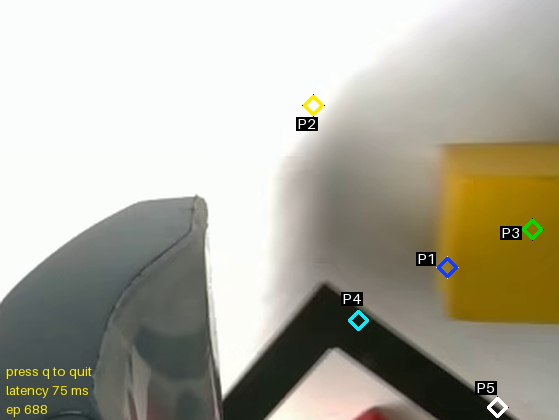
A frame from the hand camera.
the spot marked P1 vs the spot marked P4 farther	The spot marked P4
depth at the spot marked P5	23.1 centimetres
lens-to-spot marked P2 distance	20.8 centimetres
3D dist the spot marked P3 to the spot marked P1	2.3 centimetres
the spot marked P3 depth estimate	17.1 centimetres
